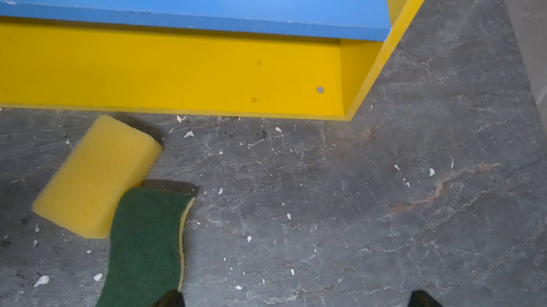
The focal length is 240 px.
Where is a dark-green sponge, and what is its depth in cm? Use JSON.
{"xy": [145, 255], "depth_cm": 23.6}
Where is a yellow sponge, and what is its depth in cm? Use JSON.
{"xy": [112, 160], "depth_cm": 26.1}
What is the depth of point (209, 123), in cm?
31.0
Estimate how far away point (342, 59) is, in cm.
33.8
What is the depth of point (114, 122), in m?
0.27
